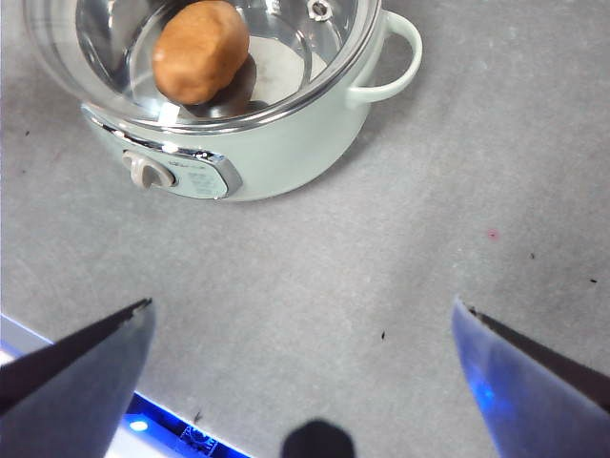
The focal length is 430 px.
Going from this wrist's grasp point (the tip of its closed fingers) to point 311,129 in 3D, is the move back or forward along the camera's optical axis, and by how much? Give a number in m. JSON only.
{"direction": "forward", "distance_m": 0.166}

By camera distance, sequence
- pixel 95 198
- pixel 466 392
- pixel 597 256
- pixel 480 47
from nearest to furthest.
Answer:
pixel 466 392, pixel 597 256, pixel 95 198, pixel 480 47

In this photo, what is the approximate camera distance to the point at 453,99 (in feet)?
1.392

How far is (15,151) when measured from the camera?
16.55 inches

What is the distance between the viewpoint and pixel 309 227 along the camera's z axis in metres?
0.391

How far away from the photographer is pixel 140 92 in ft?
1.240

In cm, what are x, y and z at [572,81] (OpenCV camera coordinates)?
(25.6, -14.4, 42.6)

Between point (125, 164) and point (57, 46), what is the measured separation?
0.295 ft

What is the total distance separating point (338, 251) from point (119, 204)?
208 millimetres

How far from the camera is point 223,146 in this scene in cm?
28.5

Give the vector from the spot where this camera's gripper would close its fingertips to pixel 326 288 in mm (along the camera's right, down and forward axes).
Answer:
(12, 27, 241)

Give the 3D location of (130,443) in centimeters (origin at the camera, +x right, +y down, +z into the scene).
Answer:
(-2.2, 2.6, 5.3)

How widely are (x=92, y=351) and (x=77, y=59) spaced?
28.6cm

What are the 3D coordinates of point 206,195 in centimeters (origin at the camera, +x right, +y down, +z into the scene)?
(-8.3, -2.5, 33.4)

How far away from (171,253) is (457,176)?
0.891 ft

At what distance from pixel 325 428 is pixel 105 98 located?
290mm

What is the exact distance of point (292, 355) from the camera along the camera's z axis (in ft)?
1.176

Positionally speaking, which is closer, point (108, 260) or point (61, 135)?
point (108, 260)

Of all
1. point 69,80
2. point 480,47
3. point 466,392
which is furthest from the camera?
point 480,47

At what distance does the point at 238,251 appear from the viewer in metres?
0.386

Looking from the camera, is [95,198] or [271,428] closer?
[271,428]

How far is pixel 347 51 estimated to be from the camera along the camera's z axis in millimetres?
290

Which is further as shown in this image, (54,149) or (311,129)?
(54,149)

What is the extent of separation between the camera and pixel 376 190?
400mm

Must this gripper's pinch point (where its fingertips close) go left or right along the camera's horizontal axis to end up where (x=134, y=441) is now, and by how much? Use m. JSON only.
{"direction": "left", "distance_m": 0.022}

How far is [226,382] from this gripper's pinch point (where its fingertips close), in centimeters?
5.4

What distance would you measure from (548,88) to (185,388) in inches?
17.14
